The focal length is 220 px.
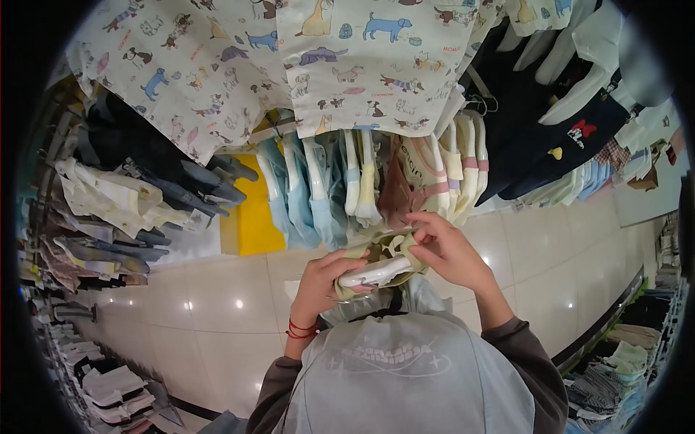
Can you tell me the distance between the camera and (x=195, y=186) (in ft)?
1.625

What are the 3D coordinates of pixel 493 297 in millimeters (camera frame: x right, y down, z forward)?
(193, 99, 258)

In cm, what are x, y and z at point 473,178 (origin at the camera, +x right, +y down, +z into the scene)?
(29.1, -11.9, 48.5)

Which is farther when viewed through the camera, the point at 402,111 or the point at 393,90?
the point at 402,111

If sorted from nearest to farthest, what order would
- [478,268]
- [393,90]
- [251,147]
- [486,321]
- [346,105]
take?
[393,90] → [346,105] → [478,268] → [486,321] → [251,147]

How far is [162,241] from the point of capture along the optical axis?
78.2 cm

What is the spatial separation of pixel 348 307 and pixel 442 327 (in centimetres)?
22.4

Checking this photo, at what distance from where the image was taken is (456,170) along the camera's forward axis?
48.0 cm

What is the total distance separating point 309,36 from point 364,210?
15.11 inches

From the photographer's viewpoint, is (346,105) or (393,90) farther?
(346,105)

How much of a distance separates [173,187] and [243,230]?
93.6 cm

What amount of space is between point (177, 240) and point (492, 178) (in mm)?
1559

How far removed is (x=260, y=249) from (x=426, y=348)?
51.27 inches

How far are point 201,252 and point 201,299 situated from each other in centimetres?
48.6

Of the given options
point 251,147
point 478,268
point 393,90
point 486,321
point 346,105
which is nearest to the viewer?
point 393,90

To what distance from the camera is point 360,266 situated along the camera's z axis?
12.12 inches

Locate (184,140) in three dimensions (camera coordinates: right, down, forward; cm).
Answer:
(-17.9, -9.0, 16.9)

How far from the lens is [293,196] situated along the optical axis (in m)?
0.499

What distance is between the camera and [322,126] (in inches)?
9.17

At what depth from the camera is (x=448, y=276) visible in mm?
267

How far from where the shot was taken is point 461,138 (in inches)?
19.52

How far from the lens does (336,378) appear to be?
0.199 m
